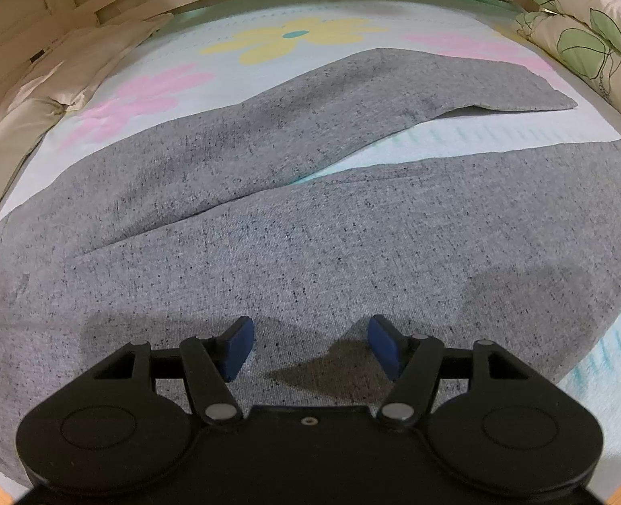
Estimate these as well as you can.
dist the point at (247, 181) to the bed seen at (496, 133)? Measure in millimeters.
Straight line: 233 mm.
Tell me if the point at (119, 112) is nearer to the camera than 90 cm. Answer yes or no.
yes
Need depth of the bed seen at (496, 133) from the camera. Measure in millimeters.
Somewhere near 233 mm.
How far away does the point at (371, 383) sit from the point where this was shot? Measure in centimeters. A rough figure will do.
The camera is 13 cm from the point at (371, 383).
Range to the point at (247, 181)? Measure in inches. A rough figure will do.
Looks like 8 in.
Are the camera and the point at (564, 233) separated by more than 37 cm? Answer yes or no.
no
